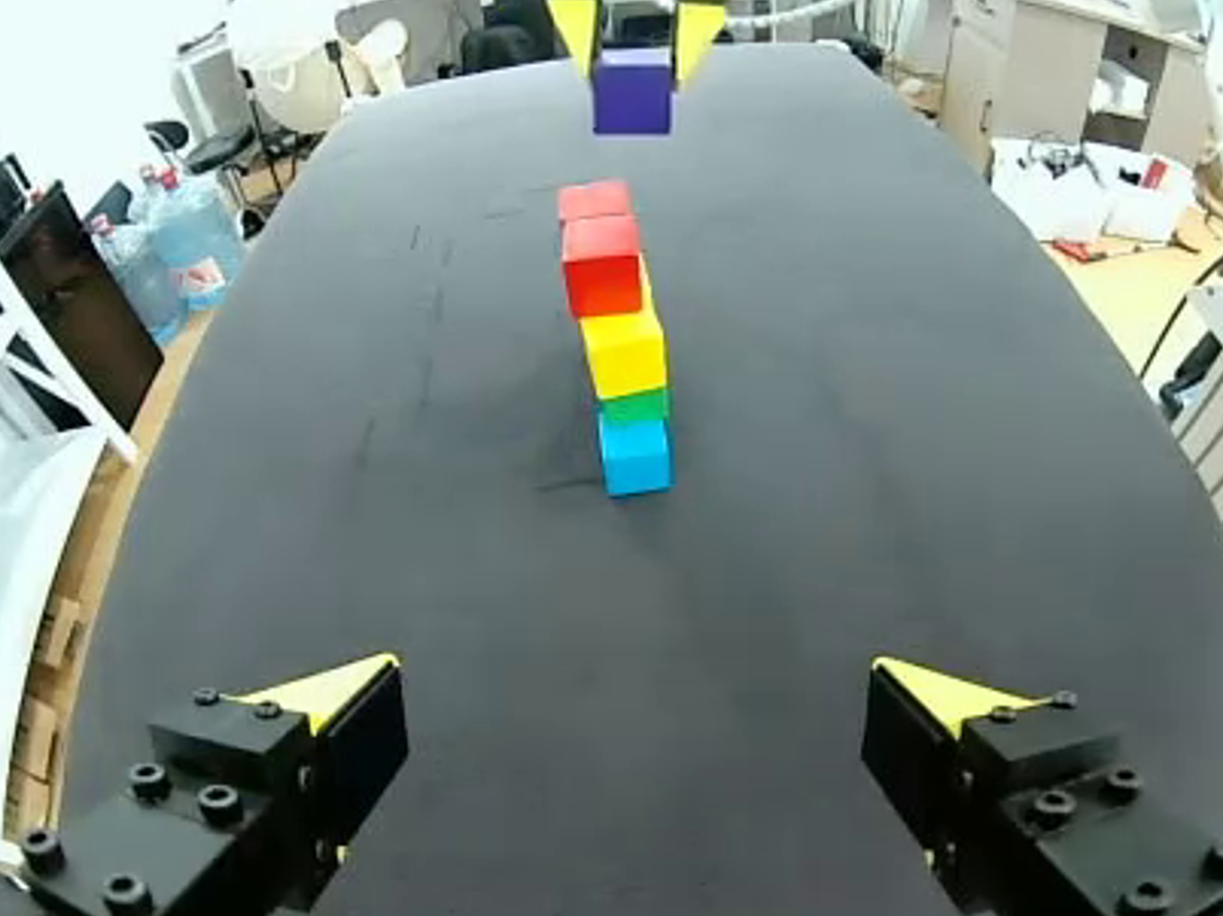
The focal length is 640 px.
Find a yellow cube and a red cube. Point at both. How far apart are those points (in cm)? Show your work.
Yellow cube: at (625, 342), depth ≈ 25.4 cm
Red cube: at (597, 244), depth ≈ 24.6 cm
Offset in the image plane ≈ 4.0 cm
Depth offset = 25.4 - 24.6 = 0.8 cm
Distance = √(offset in the image plane² + depth offset²) = √(4.0² + 0.8²) = 4.1 cm
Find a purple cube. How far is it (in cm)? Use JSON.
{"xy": [634, 77], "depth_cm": 21.7}
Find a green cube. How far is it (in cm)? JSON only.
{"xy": [640, 406], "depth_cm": 28.4}
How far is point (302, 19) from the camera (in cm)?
148.6
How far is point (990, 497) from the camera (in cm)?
29.3
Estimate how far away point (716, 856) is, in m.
0.205
